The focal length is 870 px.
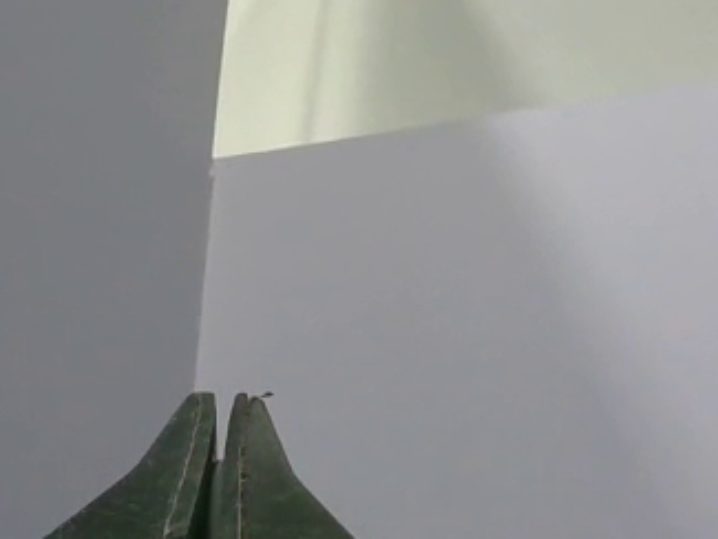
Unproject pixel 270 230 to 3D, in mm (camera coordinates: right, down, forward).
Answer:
(-66, -28, 640)

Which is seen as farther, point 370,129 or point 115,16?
point 115,16

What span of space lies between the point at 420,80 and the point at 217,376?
26.5 centimetres

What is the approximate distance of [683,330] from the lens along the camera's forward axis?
1.363 feet

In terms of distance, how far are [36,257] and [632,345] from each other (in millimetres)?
413

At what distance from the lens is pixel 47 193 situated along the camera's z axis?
2.042 ft

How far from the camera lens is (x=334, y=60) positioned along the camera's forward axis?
2.037ft

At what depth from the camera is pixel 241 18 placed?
69.5cm

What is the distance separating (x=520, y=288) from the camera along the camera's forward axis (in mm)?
479

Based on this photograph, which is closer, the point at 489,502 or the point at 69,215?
the point at 489,502

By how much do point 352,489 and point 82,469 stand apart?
8.87 inches

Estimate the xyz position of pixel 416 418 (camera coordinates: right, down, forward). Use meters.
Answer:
(0.033, 0.088, 0.514)

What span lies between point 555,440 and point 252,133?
0.346 meters

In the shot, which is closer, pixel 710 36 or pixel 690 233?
pixel 690 233

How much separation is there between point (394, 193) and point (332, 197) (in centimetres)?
5.6

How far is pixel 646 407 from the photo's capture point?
0.422 m

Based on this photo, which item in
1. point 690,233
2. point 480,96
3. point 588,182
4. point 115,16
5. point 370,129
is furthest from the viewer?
point 115,16

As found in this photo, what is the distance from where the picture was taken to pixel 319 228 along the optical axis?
0.601 metres

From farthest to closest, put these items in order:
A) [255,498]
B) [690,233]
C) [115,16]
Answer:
[115,16] → [690,233] → [255,498]

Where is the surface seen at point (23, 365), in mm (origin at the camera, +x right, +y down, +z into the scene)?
(-244, 70, 606)

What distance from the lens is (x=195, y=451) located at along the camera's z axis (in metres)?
0.112

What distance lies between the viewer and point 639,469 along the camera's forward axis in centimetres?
41.8

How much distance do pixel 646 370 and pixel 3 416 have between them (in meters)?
0.430
